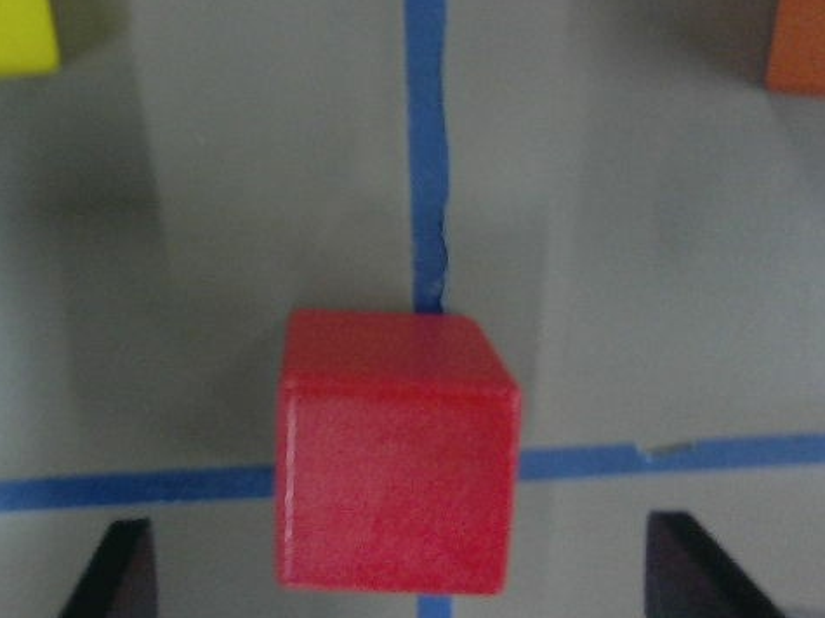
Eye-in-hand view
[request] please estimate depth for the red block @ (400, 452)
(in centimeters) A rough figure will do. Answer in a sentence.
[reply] The estimated depth of the red block @ (400, 452) from the camera is 16 cm.
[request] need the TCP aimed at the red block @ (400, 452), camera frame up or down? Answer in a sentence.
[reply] To face the red block @ (400, 452) head-on, the arm should shift in its camera frame up.
